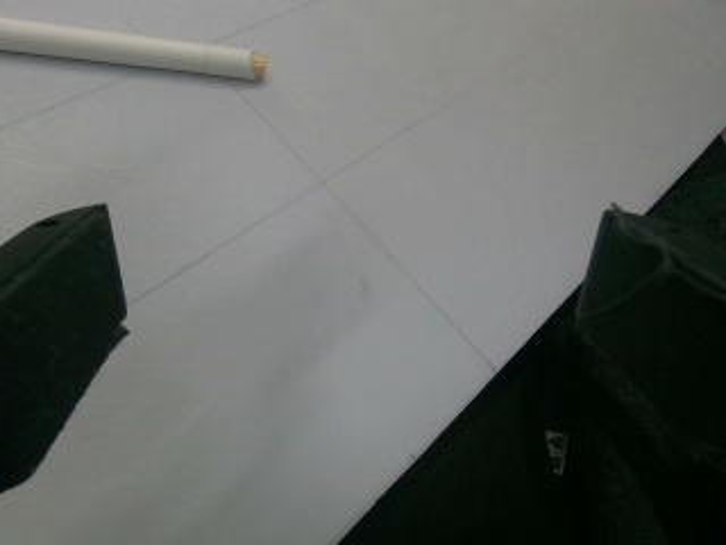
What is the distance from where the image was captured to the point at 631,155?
28.5cm

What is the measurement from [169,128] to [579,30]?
26.4 cm

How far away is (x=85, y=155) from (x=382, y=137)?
0.432 feet

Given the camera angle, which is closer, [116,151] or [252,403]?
[252,403]

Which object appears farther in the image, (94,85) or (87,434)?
(94,85)

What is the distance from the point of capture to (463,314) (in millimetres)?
210

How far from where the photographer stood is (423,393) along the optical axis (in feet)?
0.621

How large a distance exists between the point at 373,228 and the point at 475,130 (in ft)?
0.285

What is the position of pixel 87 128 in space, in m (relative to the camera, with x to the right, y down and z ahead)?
(-0.115, -0.060, 0.194)

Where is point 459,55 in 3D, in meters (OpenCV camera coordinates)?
(0.053, -0.121, 0.280)

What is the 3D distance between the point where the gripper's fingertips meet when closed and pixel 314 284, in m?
0.089

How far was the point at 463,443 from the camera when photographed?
22.9 cm

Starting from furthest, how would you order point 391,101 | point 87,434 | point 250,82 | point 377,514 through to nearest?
point 391,101
point 250,82
point 377,514
point 87,434

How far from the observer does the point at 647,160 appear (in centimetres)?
28.7

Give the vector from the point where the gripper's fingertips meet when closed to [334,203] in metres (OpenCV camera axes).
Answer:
(-0.007, -0.025, 0.107)

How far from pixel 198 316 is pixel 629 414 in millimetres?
193

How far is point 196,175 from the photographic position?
0.200 metres

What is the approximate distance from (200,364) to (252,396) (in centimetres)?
2.2

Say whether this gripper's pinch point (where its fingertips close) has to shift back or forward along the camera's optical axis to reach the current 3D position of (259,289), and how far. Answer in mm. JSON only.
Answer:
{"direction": "forward", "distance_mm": 80}

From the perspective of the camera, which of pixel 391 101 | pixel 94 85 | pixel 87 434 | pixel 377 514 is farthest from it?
pixel 391 101

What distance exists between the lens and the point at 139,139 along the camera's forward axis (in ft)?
0.654

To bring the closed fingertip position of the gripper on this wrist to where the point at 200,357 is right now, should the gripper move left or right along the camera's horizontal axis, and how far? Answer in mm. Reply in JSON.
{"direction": "left", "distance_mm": 52}

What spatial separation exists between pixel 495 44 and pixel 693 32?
0.546 ft

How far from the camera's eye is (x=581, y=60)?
0.310m

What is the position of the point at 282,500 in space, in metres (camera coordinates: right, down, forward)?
(-0.027, 0.075, 0.159)

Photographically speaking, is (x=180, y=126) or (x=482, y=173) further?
(x=482, y=173)

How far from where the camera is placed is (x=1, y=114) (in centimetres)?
18.5
